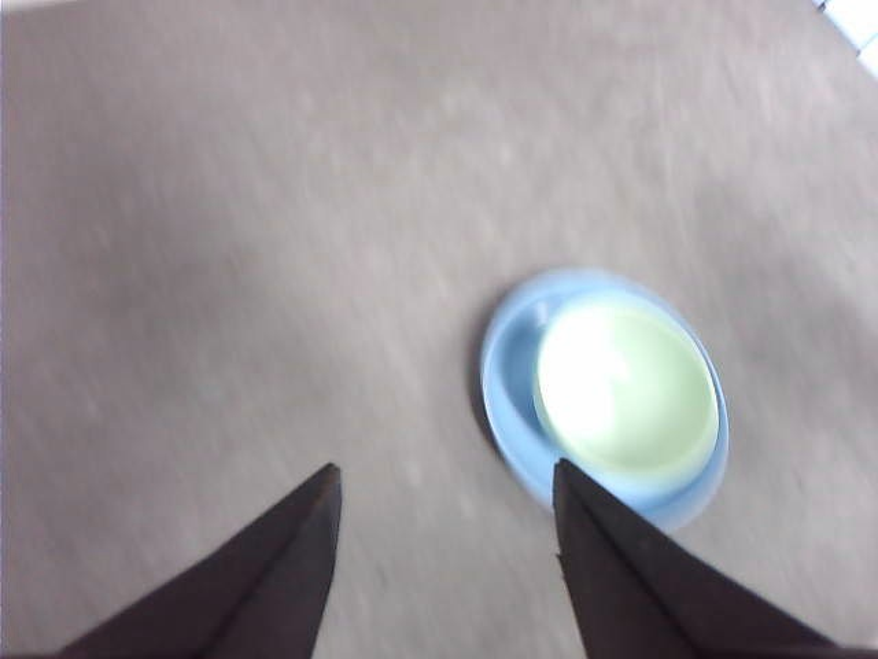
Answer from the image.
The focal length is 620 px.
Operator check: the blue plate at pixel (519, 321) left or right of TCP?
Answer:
right
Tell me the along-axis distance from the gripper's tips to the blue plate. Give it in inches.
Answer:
13.6
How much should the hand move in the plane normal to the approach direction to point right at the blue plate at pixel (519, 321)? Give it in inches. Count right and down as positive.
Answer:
2.1, 3.6
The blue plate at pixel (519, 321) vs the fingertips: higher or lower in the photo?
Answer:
higher
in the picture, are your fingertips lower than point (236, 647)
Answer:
no
